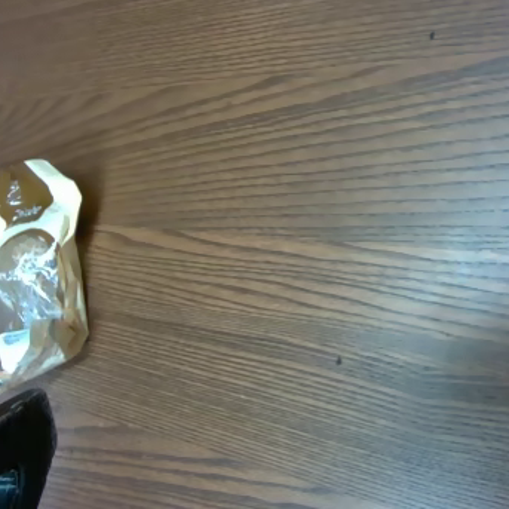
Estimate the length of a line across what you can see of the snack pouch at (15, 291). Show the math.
True span: about 18.9 cm
Opposite edges: (15, 163), (15, 385)
Span in pixels = 385 - 163 = 222 px
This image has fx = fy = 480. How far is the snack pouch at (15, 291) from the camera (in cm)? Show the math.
Depth = focal length * true span / span in pixels = 480 * 18.9 / 222 = 40.9 cm
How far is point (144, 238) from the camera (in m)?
0.400
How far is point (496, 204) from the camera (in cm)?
28.4
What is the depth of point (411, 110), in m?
0.311
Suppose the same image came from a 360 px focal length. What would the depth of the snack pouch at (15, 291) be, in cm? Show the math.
Depth = focal length * true span / span in pixels = 360 * 18.9 / 222 = 30.6 cm
